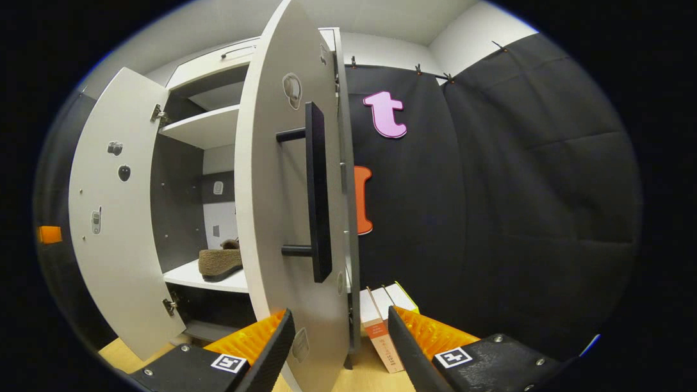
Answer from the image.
Camera-to-point x=197, y=271 range? Answer: It's roughly 40.3 cm from the lens.
What's the z-distance of point x=466, y=246 from the camera? Answer: Roughly 85.8 cm.
Report the point-to-point distance between point x=466, y=246 and point x=453, y=321. Answer: About 48.4 cm, straight-line.
Estimate the camera's range to point x=500, y=267. Answer: 66.9 cm or so.
